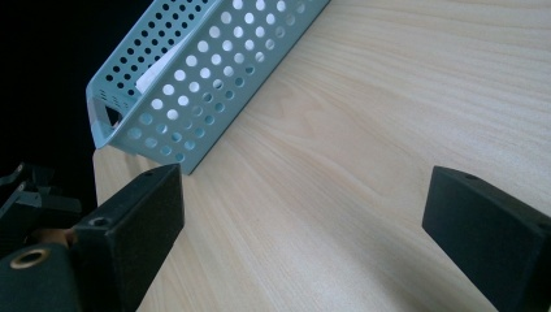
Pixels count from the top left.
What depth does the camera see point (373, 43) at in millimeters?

222 millimetres

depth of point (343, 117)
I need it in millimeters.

204 millimetres

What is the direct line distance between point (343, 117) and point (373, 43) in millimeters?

70 millimetres

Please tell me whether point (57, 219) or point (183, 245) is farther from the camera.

Point (183, 245)

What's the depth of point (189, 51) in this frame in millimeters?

225 millimetres

